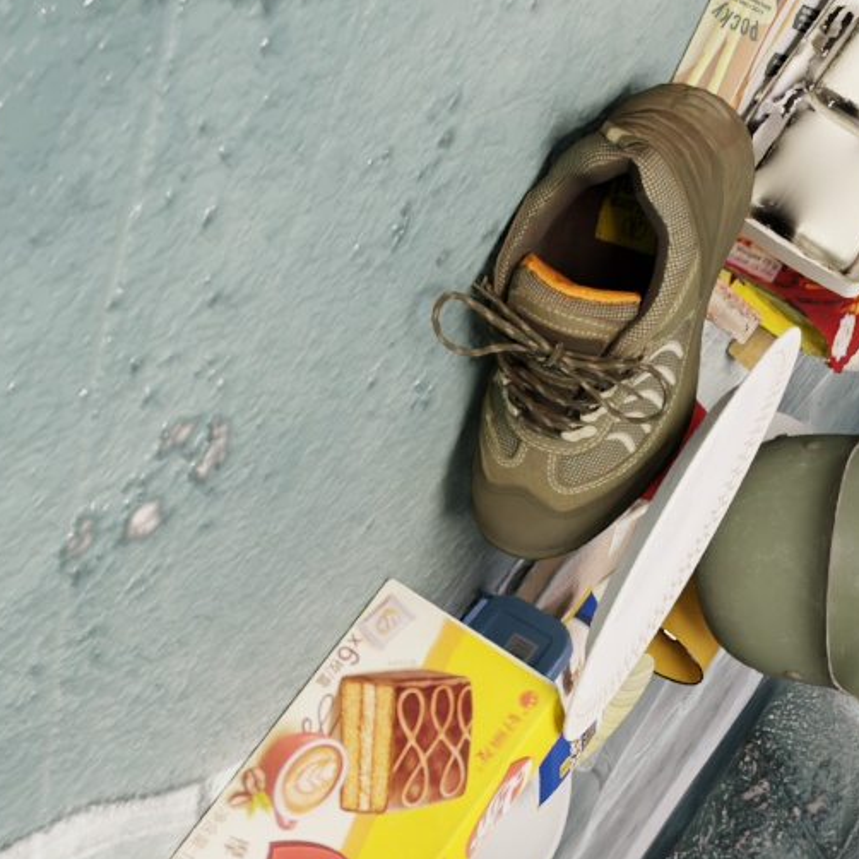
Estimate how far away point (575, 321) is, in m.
0.638
